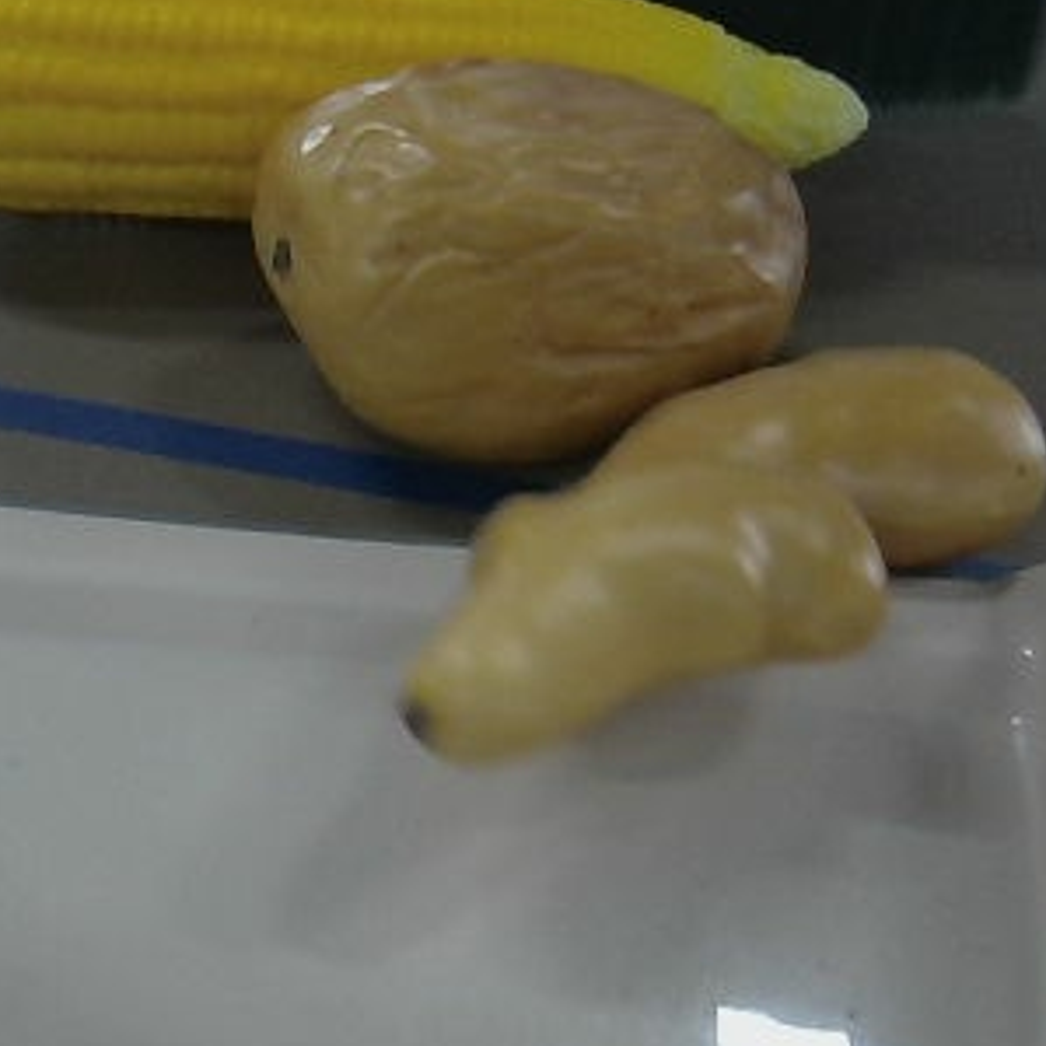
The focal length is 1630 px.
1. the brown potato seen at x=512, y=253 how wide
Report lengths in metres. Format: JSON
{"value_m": 0.089}
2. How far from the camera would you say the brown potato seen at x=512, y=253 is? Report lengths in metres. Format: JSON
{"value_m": 0.255}
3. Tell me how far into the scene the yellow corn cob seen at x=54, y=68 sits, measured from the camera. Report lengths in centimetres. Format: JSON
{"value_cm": 27.7}
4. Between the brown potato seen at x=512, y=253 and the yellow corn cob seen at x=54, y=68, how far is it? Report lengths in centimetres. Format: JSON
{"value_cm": 8.7}
